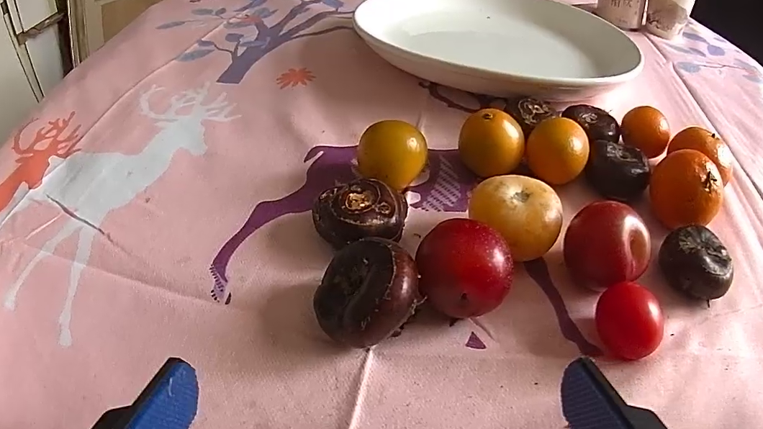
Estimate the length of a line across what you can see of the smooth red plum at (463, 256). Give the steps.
Actual size: about 3.9 cm
Edge pixels: (458, 218), (472, 317)
Apparent size = sqrt((472 - 458)^2 + (317 - 218)^2) = 100 px
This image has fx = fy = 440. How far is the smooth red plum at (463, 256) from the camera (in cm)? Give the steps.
Distance = focal length * actual size / apparent size = 440 * 3.9 / 100 = 17.2 cm
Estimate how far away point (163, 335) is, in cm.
17.3
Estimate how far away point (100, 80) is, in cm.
35.5
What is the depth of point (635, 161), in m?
0.223
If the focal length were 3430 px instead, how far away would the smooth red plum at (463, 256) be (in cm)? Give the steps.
Distance = focal length * actual size / apparent size = 3430 * 3.9 / 100 = 133.8 cm
